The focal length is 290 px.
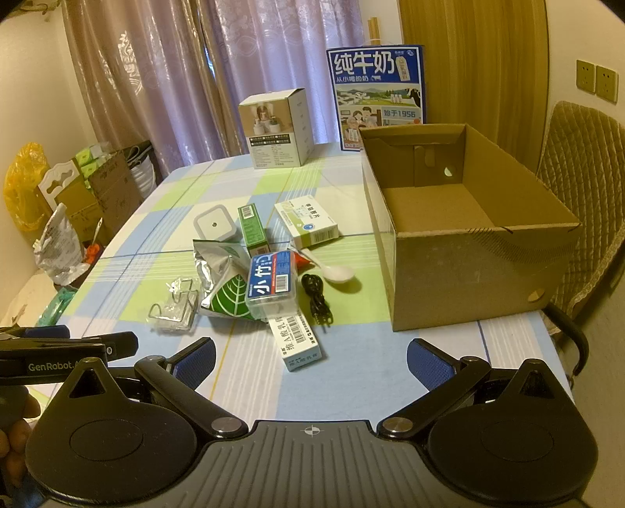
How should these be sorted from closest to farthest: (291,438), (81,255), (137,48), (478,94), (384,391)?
(291,438), (384,391), (478,94), (81,255), (137,48)

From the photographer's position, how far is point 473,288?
10.41 inches

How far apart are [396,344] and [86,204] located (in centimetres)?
139.3

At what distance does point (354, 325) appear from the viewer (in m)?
0.334

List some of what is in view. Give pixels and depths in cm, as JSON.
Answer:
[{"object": "checked table", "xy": [242, 375], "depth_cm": 30.4}, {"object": "long white barcoded carton", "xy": [299, 340], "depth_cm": 29.6}, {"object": "open brown cardboard box", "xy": [468, 258], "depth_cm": 23.9}]

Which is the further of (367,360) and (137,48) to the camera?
(137,48)

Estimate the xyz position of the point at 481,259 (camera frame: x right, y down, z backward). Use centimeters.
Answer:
(15.6, -1.1, -23.8)

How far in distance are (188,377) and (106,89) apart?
7.113 ft

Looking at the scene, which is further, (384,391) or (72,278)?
(72,278)

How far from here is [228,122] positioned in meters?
1.472

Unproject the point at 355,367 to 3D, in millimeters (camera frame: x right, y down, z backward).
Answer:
(46, 100, -292)

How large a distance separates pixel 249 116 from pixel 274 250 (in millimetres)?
384

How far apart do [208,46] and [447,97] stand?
1272 mm

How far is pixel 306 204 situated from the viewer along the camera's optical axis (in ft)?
1.652

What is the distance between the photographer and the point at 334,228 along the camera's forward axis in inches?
17.64

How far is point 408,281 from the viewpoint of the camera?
262 millimetres

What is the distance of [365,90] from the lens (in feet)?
1.937

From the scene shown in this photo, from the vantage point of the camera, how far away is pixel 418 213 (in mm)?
471
